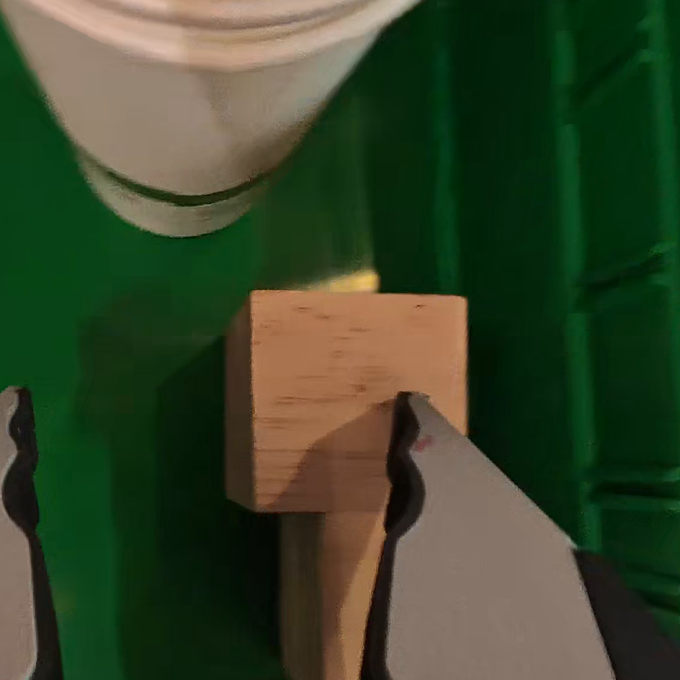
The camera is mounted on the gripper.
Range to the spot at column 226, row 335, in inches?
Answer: 7.2 in
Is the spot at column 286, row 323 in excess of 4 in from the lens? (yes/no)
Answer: yes
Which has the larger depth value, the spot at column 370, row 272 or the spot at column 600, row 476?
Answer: the spot at column 370, row 272
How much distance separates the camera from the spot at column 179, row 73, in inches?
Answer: 4.1 in
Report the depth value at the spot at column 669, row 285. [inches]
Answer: 6.1 in
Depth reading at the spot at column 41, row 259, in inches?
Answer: 7.4 in
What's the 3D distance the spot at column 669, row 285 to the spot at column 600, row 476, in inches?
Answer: 1.7 in
